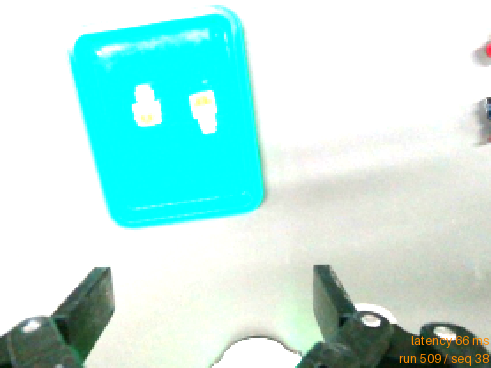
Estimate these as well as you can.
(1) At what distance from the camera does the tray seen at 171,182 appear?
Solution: about 59.9 cm
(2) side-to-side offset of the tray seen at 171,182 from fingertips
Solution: 10.2 cm to the left
